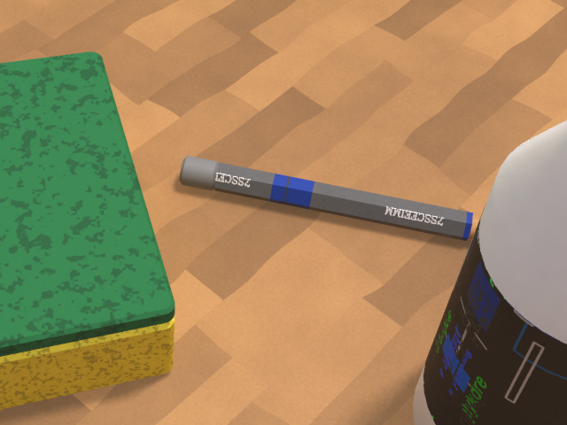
Tell me how far into the scene the pencil @ (328, 198) sits, measured from the camera. (Unit: inches) Return JSON.
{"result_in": 12.7}
how far apart pixel (131, 139) and the pencil @ (328, 198)
(Unit: inches) Return JSON.
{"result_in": 2.8}
Looking at this photo, what's the depth of pixel (564, 415)? (Unit: inches) Return JSON.
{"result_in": 9.1}
